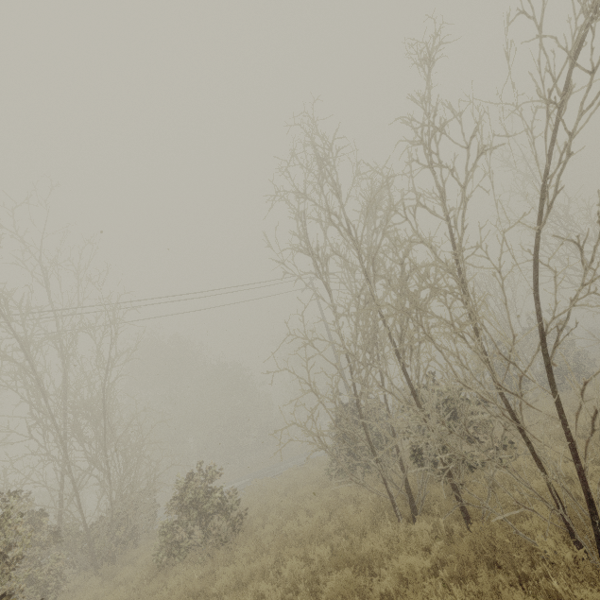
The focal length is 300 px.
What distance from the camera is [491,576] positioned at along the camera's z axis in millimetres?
4743

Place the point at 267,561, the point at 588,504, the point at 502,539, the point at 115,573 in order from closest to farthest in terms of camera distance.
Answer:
the point at 588,504 < the point at 502,539 < the point at 267,561 < the point at 115,573

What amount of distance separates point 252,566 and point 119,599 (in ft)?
13.2

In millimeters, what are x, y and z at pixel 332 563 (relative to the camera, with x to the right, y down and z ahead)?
(637, 5275, 6025)

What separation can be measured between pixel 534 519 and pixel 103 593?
1208 centimetres

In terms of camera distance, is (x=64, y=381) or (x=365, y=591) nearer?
(x=365, y=591)

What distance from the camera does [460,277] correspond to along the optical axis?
211 inches

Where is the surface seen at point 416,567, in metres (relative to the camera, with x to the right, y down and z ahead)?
(1.93, 4.47, 5.03)

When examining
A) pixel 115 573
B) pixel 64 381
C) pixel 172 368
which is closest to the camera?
pixel 115 573

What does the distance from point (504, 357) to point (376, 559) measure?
16.1 feet

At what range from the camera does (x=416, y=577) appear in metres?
5.20

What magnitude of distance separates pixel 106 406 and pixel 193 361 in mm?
25359

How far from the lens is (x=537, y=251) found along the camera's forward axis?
4.56 metres

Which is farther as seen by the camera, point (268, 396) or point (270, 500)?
point (268, 396)

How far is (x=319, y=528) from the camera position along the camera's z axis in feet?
27.0

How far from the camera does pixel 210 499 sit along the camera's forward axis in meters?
10.4

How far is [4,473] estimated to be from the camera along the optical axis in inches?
419

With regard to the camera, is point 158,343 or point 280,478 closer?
point 280,478

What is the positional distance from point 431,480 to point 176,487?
29.1ft

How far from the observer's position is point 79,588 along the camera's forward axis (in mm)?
10902

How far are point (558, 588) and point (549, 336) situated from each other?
2152 centimetres
